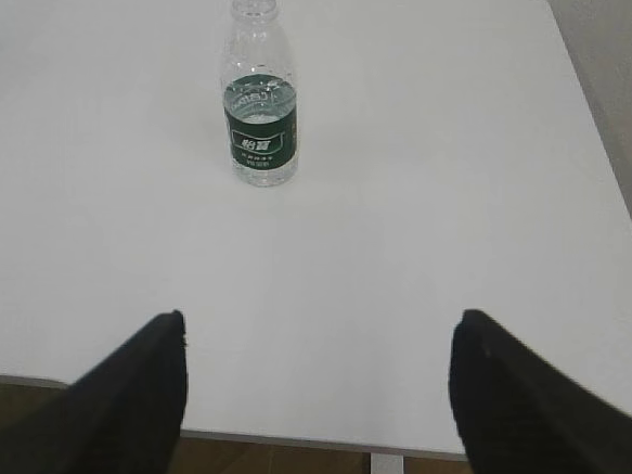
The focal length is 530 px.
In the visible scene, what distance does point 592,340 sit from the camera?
406mm

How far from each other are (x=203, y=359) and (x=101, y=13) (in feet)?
1.475

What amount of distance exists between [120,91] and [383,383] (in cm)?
38.6

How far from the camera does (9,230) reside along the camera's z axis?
17.25 inches

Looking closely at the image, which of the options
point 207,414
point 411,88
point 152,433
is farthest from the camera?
point 411,88

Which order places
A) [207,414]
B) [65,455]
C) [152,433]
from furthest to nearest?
1. [207,414]
2. [152,433]
3. [65,455]

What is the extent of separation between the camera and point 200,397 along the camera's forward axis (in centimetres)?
36.6

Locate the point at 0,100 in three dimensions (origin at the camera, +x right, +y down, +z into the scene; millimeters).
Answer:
(-309, -134, 525)

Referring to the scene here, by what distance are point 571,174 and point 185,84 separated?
395mm

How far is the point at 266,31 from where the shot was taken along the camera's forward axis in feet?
1.250

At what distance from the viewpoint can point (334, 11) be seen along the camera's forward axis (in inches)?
25.30

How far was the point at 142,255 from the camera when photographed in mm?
431

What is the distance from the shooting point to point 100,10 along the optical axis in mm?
618

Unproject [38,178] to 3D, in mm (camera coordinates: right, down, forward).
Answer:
(-243, -52, 471)

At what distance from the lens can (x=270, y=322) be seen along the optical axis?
1.317ft

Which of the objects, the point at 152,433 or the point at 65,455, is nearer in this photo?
the point at 65,455

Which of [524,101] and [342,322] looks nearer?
[342,322]

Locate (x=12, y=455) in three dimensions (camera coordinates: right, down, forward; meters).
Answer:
(-0.038, 0.027, 0.069)

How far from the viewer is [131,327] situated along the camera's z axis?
1.295ft

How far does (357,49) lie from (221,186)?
0.249 m

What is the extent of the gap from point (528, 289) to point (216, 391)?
0.833ft

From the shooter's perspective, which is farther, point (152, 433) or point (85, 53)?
point (85, 53)

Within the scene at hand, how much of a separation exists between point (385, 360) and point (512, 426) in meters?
0.304
